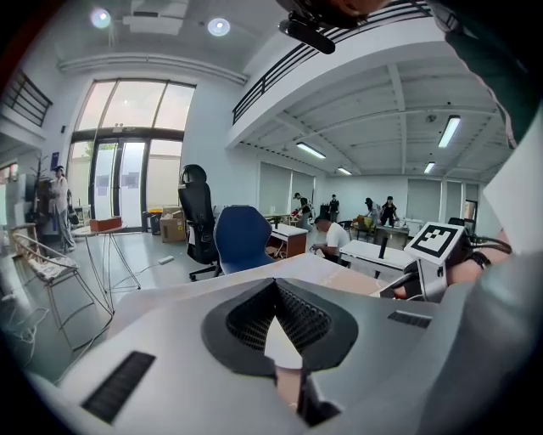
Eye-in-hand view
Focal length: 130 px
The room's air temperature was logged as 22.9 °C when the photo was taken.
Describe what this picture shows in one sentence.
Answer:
A fisheye view from a gripper looks across a pale table into a bright, high-ceilinged workspace with office chairs, tall glass doors, desks and several people in the background.
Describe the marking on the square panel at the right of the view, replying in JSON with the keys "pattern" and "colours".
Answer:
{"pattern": "blocky square fiducial-style marker", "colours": ["black", "white"]}
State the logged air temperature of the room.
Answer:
22.9 °C
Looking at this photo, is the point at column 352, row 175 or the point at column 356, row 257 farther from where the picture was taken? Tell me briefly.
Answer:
Looks like the point at column 352, row 175.
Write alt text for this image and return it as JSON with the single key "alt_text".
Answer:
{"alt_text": "Wide-angle gripper camera view of a white, open workspace with office chairs, tall glass doors and people near desks in the background"}
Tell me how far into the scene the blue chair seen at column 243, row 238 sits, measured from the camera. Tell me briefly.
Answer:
It's about 0.93 m away.
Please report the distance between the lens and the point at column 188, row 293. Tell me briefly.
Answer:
About 0.24 m.
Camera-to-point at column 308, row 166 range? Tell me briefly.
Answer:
5.48 m from the camera.
